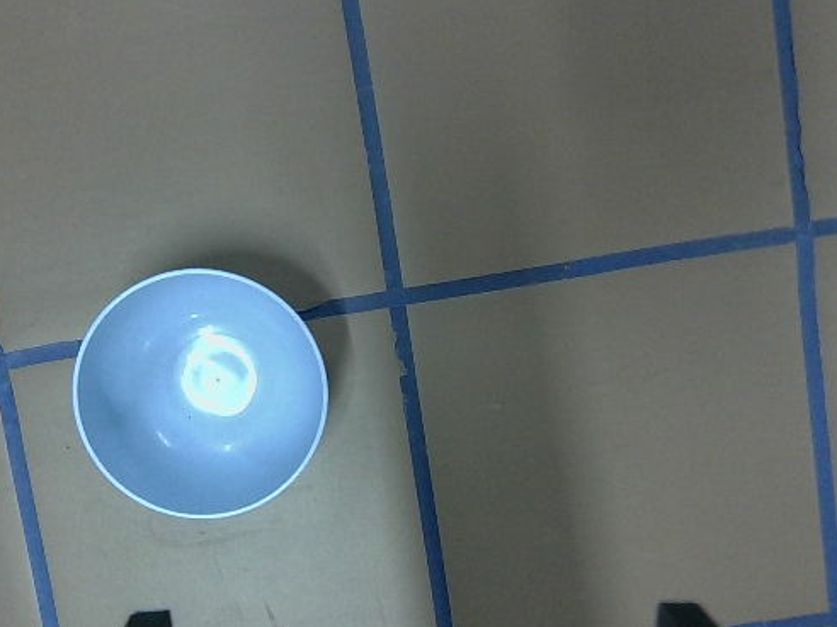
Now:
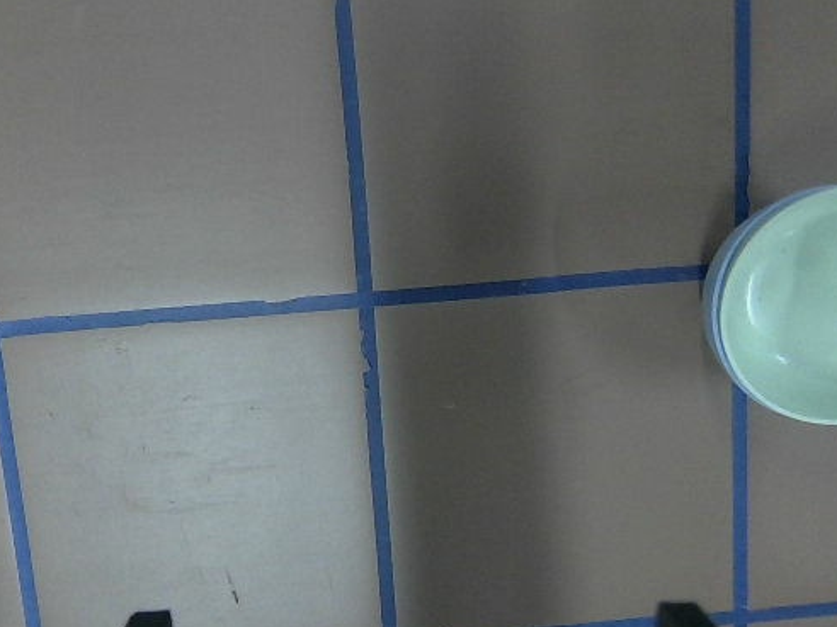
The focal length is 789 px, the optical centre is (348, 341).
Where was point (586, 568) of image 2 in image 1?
[660, 576]
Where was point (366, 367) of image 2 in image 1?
[403, 371]
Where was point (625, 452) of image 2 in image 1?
[692, 444]
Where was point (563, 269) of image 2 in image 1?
[607, 249]
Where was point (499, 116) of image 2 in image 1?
[523, 90]
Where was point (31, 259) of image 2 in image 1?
[37, 282]
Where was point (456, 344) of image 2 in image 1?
[498, 338]
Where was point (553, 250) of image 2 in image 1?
[594, 229]
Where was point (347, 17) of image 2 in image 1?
[354, 0]
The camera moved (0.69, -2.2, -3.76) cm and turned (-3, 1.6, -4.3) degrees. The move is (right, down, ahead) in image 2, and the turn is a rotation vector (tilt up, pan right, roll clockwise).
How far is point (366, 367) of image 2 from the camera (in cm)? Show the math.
Same point in image 1: (403, 371)
Lens distortion: small
With the camera's turn undone = (403, 371) rotated by (3, -1.6, 4.3) degrees = (380, 333)
Parallax in y = 333 − 367 = -34 px
Pixels from centre = 333 − 341 = -8 px
Depth = (focal length × move down − pixels from centre × move ahead) ÷ parallax = (789 × (-2.2) − (-8) × (-3.76)) ÷ (-34) = (-1735.8 − 30.08) ÷ (-34) = -1765.88 ÷ (-34) = 51.9 cm
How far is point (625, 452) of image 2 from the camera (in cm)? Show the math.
Same point in image 1: (692, 444)
Lens distortion: small
With the camera's turn undone = (692, 444) rotated by (3, -1.6, 4.3) degrees = (657, 426)
Parallax in x = 657 − 625 = 32 px
Pixels from centre = 657 − 348 = 309 px
Depth = (focal length × move right − pixels from centre × move ahead) ÷ parallax = (789 × 0.69 − 309 × (-3.76)) ÷ 32 = (544.41 − (-1161.84)) ÷ 32 = 1706.25 ÷ 32 = 53.3 cm
